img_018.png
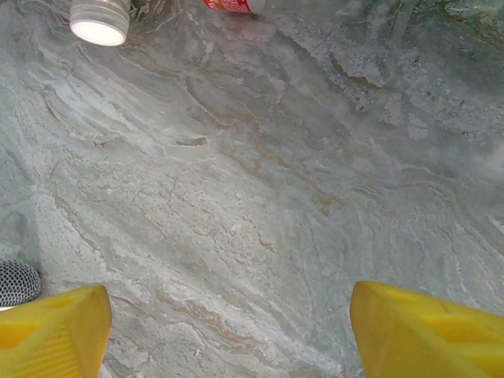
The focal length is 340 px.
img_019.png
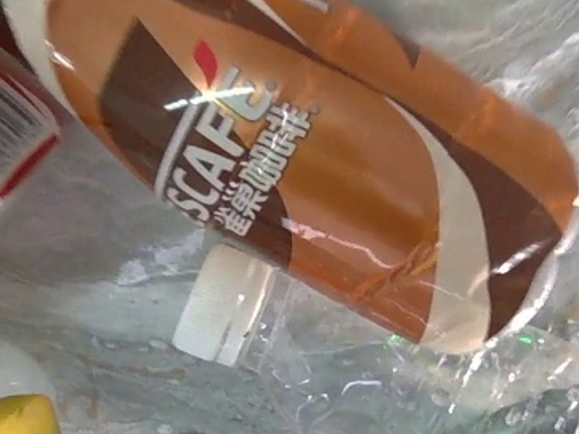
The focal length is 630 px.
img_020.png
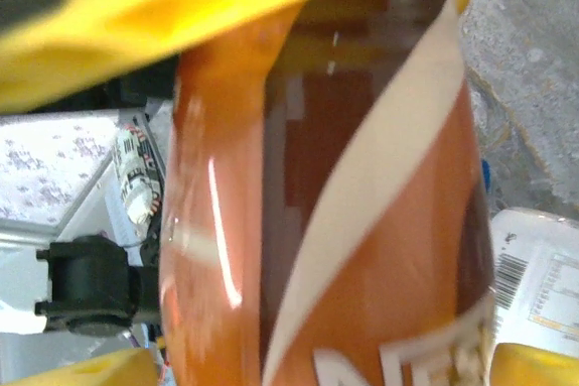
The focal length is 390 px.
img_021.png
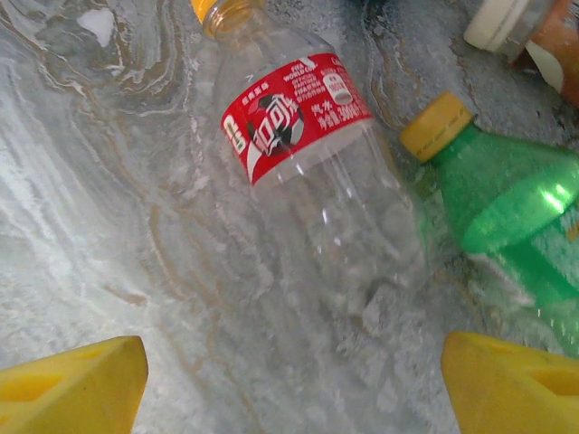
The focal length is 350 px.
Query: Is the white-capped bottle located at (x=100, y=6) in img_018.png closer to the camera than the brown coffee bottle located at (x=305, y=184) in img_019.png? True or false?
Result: False
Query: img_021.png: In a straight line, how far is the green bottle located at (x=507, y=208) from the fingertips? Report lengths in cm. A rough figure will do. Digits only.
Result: 11
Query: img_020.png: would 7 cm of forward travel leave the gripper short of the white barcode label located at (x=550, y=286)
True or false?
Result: True
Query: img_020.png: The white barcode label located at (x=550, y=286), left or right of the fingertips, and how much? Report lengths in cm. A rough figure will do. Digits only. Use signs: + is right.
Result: 11
